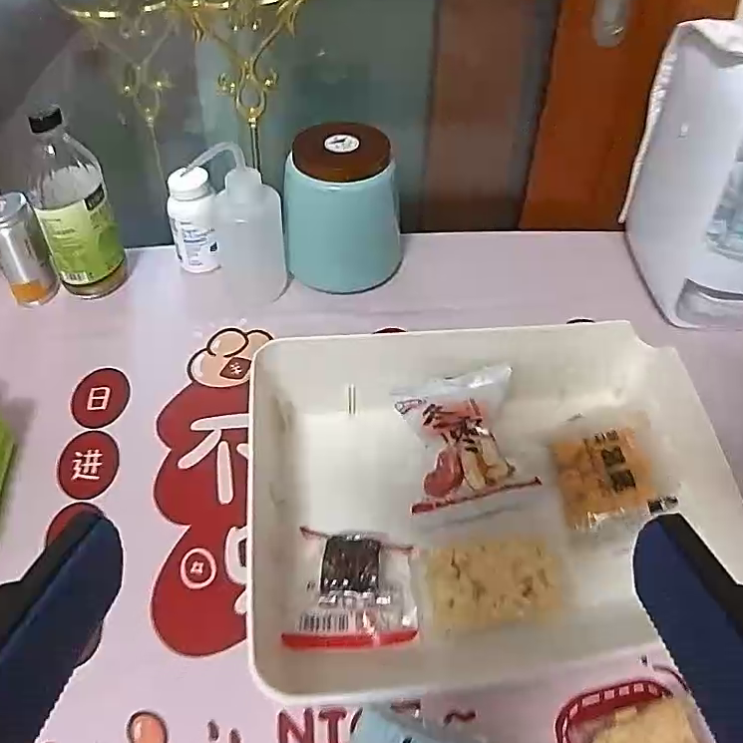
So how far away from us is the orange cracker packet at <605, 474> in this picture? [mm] 408 millimetres
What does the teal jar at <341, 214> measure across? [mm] 101 millimetres
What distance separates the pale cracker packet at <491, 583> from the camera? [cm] 36.9 centimetres
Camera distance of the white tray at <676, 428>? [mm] 420 millimetres
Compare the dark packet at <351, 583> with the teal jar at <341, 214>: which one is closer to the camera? the dark packet
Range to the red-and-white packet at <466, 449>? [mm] 415 millimetres
